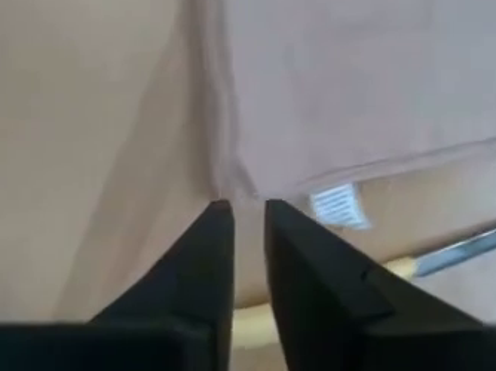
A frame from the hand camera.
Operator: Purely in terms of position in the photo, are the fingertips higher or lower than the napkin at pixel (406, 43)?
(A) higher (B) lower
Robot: B
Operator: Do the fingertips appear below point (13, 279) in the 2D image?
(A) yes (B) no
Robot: B
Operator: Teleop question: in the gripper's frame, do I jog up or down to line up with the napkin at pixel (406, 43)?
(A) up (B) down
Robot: A
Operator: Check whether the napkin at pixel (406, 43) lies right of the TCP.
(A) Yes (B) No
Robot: A
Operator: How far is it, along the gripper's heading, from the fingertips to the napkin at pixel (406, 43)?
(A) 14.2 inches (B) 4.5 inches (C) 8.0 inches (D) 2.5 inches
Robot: B
